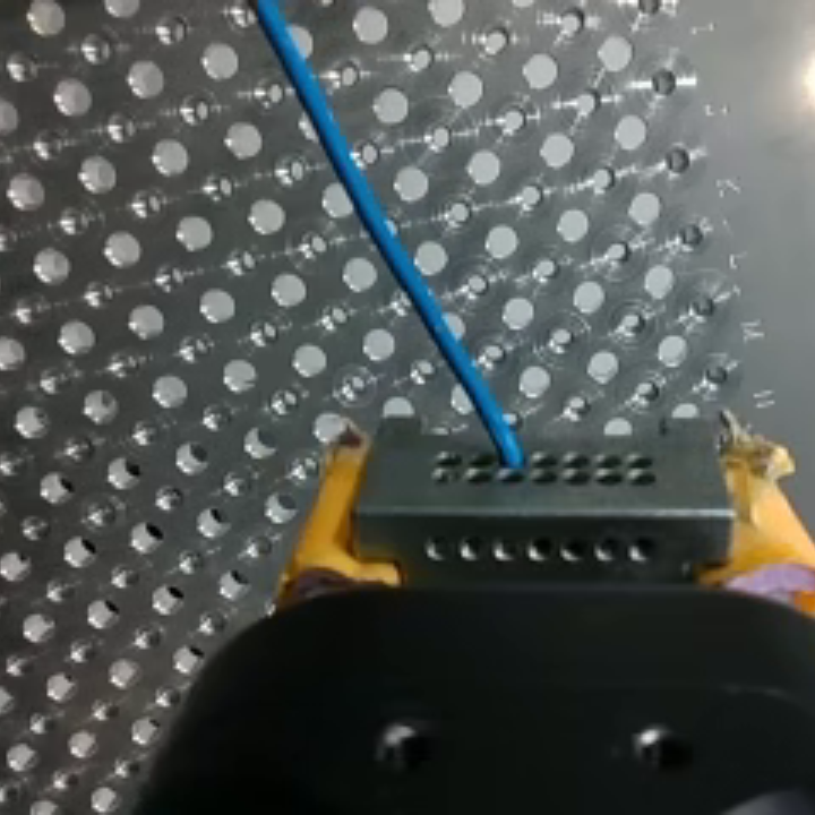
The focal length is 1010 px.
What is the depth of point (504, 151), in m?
0.27
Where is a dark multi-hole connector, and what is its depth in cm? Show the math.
Location: (538, 517)
Edges: (354, 504), (728, 504)
Apparent size = 728 − 354 = 374 px
Real size ≈ 4.2 cm
Depth = focal length × real size / apparent size = 1010 × 4.2 / 374 = 11.3 cm
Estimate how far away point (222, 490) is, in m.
0.29
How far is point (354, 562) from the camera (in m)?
0.12
